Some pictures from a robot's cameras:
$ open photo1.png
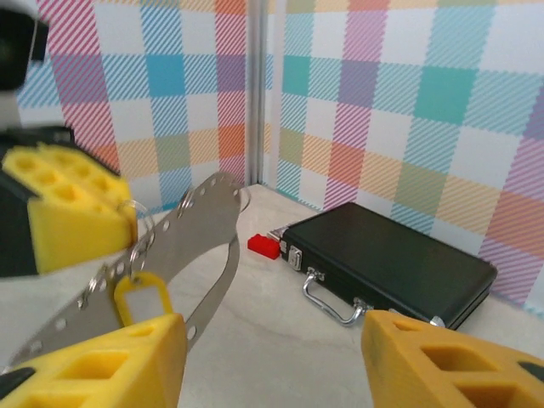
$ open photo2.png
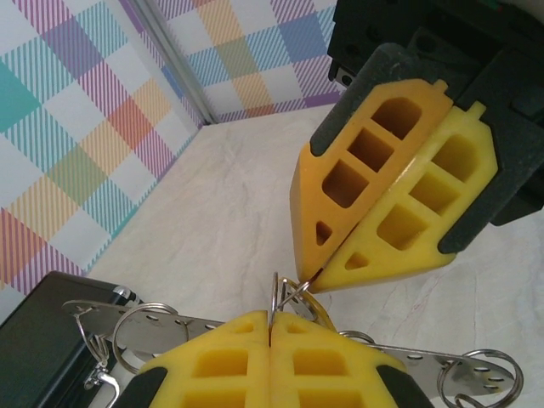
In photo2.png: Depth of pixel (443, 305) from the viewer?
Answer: 32.9 centimetres
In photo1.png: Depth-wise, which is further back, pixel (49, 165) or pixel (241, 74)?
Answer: pixel (241, 74)
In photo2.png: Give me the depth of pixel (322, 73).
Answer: 75.4 centimetres
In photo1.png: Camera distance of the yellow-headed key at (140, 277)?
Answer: 14.9 centimetres
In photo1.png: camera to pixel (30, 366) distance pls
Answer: 6.6 centimetres
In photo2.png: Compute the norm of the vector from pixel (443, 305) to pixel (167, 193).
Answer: 55.8 centimetres
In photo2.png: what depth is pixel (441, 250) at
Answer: 8.7 centimetres
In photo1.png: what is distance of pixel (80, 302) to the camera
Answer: 13.2 centimetres
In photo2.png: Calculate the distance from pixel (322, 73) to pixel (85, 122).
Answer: 51.4 centimetres
